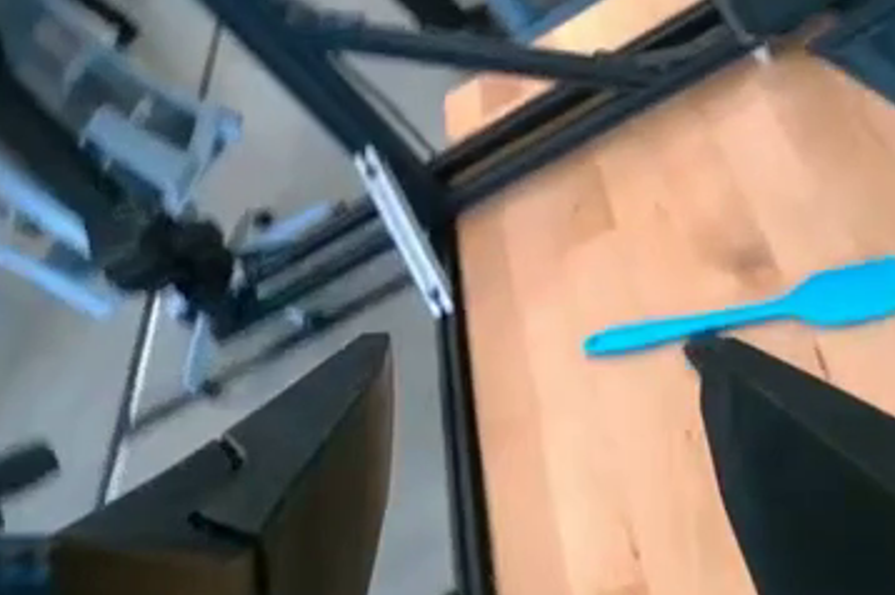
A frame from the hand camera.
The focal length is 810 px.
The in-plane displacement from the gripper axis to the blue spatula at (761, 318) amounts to 0.164 m to the right and 0.171 m down.
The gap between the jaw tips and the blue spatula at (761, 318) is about 0.431 m.
